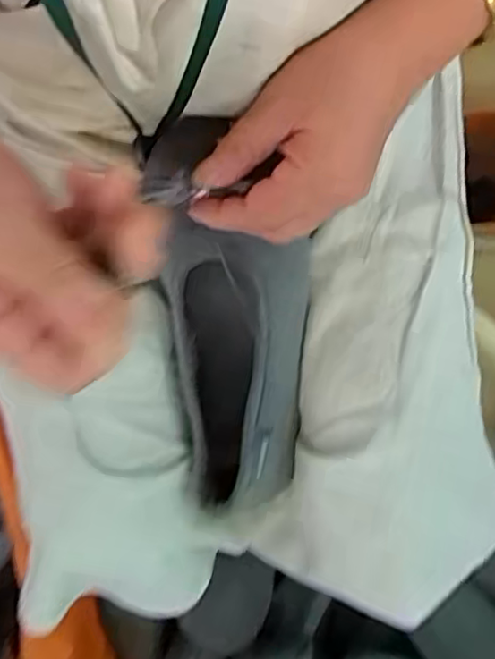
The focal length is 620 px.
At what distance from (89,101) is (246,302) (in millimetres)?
142

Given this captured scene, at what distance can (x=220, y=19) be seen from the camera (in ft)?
0.821

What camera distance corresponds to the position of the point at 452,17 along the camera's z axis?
0.286 meters

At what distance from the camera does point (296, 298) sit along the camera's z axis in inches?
15.12

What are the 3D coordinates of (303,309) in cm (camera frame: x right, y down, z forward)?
(3.5, -1.4, 38.9)

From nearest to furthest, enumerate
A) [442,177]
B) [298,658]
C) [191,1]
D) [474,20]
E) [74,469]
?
[191,1]
[474,20]
[74,469]
[442,177]
[298,658]

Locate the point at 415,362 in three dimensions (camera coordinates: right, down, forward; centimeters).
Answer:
(9.9, 1.7, 37.9)

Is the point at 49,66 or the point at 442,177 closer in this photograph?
the point at 49,66

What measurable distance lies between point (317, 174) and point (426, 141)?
0.486 ft

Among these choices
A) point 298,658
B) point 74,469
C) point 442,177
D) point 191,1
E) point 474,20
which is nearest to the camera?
point 191,1

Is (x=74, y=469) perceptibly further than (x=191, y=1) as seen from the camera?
Yes

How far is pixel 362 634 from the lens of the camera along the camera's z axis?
2.303 feet

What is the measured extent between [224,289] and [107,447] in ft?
0.368

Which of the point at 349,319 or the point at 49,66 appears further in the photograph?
the point at 349,319

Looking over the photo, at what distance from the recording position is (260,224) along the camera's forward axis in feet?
1.043

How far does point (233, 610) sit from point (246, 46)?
0.547m

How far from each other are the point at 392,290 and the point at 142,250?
0.197 m

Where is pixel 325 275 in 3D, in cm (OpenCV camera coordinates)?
(4.9, -3.5, 39.2)

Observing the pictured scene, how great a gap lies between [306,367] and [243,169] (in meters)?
0.139

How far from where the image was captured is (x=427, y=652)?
2.200 feet

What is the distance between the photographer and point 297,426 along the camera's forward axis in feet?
1.344

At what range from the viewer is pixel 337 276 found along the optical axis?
390 millimetres

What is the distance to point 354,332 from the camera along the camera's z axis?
383mm
